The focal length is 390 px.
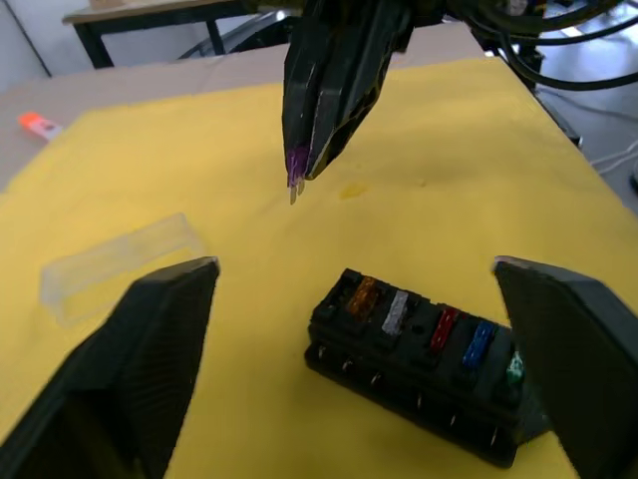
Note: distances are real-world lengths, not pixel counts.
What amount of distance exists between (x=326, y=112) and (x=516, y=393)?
0.378ft

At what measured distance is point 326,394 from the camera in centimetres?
18.1

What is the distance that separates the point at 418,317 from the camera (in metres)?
0.17

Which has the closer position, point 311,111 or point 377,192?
point 311,111

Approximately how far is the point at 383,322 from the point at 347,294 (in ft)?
0.08

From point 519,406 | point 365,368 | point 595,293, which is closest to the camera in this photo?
point 595,293

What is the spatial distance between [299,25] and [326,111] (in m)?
0.04

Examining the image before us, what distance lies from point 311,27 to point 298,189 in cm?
6.0

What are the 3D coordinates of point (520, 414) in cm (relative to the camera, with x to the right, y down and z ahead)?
(7.0, 6.1, 13.3)

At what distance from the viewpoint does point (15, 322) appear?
0.784ft

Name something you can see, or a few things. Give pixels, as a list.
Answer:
- clear cover (120, 264)

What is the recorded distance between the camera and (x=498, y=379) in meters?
0.14

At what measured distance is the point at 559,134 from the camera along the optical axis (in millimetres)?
309

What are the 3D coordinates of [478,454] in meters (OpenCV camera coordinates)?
(0.060, 0.081, 0.145)

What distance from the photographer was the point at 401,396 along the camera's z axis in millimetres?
160

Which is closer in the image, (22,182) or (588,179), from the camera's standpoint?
(588,179)

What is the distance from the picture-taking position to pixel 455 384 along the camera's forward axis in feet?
0.47

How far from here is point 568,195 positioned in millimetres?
254
